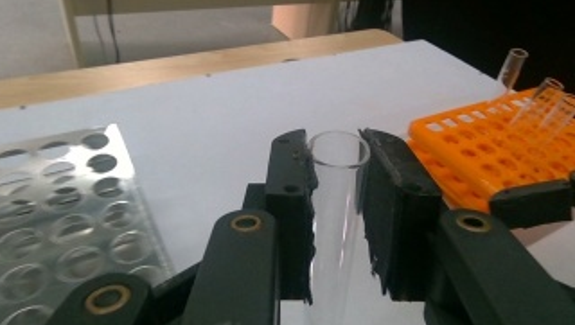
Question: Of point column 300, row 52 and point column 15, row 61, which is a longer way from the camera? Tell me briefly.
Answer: Point column 15, row 61 sits farther back.

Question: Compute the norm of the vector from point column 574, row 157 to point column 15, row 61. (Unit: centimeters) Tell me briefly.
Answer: Looks like 209.2 centimeters.

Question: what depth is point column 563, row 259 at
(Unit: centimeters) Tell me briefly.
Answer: Close to 31.9 centimeters.

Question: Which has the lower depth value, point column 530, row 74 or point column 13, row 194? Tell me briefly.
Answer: Looks like point column 13, row 194.

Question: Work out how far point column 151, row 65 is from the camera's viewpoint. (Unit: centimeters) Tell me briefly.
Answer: Depth: 52.6 centimeters.

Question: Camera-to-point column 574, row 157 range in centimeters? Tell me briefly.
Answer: About 35.0 centimeters.

